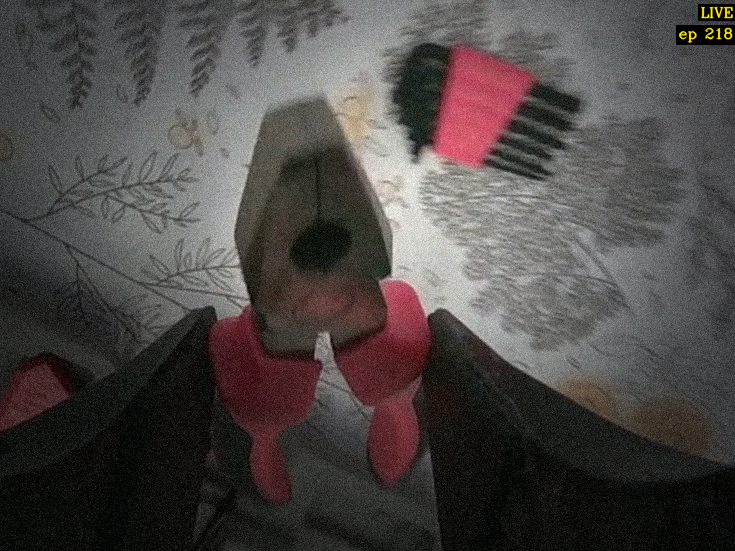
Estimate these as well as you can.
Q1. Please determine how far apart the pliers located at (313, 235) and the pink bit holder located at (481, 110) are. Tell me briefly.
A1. Roughly 130 mm in a straight line.

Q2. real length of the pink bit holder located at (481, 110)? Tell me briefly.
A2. around 62 mm

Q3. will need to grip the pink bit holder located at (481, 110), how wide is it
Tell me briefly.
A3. I'd put it at 35 mm.

